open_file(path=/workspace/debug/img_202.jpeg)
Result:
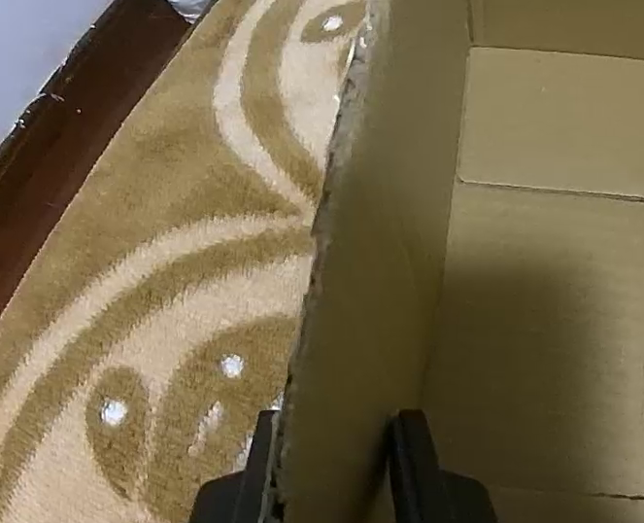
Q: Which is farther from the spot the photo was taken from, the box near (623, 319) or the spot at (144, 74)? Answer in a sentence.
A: Of the box near (623, 319) and the spot at (144, 74), the more distant from the viewpoint is the spot at (144, 74).
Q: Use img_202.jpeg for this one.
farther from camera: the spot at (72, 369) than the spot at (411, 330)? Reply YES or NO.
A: YES.
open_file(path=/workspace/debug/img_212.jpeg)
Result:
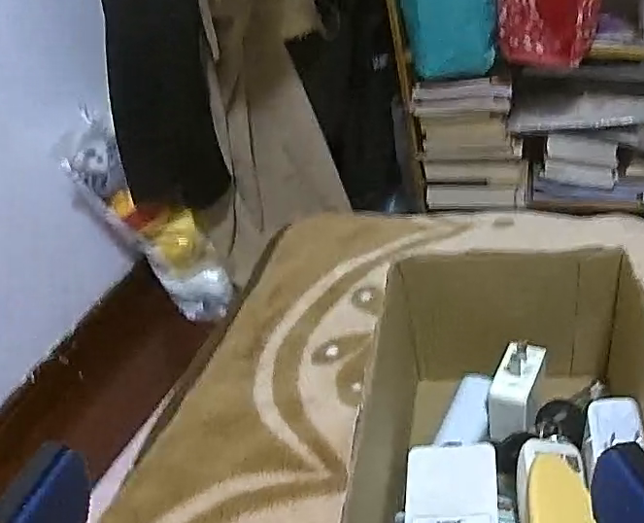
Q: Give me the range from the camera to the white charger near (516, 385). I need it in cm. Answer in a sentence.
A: In this image, the depth of the white charger near (516, 385) is roughly 32.7 cm.
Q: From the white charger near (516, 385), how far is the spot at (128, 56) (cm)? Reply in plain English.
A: Straight-line distance, the white charger near (516, 385) to the spot at (128, 56): 89.2 cm.
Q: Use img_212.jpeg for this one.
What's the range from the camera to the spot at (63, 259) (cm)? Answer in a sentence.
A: The z-distance from the camera to the spot at (63, 259) is 115.3 cm.
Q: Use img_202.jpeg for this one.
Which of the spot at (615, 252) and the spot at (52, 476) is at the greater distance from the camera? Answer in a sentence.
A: Measured from the camera, the farther of the spot at (615, 252) and the spot at (52, 476) is the spot at (52, 476).
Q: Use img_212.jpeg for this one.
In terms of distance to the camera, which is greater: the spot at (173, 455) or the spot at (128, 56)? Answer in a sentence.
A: Out of the spot at (173, 455) and the spot at (128, 56), the one further from the camera is the spot at (128, 56).
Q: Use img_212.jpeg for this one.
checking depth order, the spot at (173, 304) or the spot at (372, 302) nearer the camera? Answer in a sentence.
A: Of the spot at (173, 304) and the spot at (372, 302), nearest the camera position is the spot at (372, 302).
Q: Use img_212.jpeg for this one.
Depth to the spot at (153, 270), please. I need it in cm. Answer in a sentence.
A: The spot at (153, 270) lies at roughly 124.8 cm from the camera.
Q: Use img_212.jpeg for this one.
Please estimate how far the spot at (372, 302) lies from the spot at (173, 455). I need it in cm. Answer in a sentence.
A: Measured in 3D, the distance from the spot at (372, 302) to the spot at (173, 455) is 21.5 cm.
